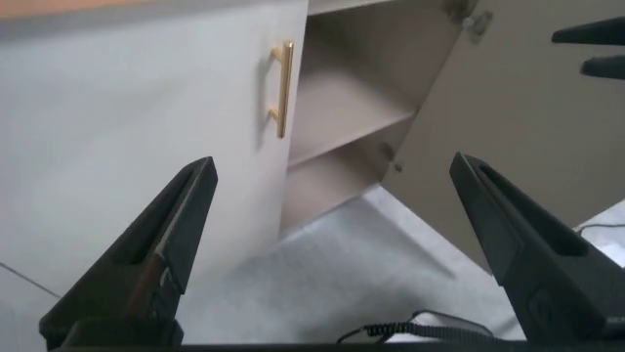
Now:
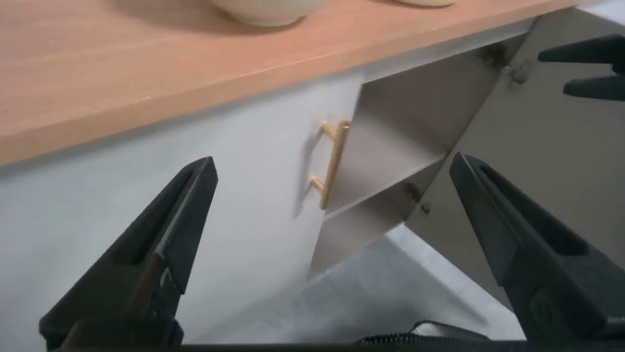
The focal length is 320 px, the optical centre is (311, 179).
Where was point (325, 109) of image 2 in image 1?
[273, 31]
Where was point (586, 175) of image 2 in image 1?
[538, 122]
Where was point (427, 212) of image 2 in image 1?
[399, 170]
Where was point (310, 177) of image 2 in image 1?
[267, 107]
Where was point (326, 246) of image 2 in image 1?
[302, 203]
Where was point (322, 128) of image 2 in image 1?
[272, 52]
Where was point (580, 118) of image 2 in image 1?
[533, 66]
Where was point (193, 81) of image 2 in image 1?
out of view
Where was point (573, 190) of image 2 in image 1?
[527, 138]
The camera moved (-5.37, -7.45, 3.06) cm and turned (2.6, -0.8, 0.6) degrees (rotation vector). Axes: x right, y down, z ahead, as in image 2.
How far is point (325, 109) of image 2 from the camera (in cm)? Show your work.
Match in image 1: (273, 31)
Lens distortion: small
Corrected for the turn = (273, 31) rotated by (-2.6, 0.8, -0.6) degrees = (277, 49)
Disparity in y = 49 - 109 = -60 px
Pixels from centre = 49 - 179 = -130 px
Depth = (focal length * move down - pixels from centre * move ahead) / disparity = (320 * (-7.45) - (-130) * 3.06) / (-60) = (-2384 - (-397.8)) / (-60) = -1986.2 / (-60) = 33.1 cm
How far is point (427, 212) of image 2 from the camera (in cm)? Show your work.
Match in image 1: (399, 170)
Lens distortion: small
Corrected for the turn = (399, 170) rotated by (-2.6, 0.8, -0.6) degrees = (404, 184)
Disparity in y = 184 - 212 = -28 px
Pixels from centre = 184 - 179 = 5 px
Depth = (focal length * move down - pixels from centre * move ahead) / disparity = (320 * (-7.45) - 5 * 3.06) / (-28) = (-2384 - 15.3) / (-28) = -2399.3 / (-28) = 85.7 cm
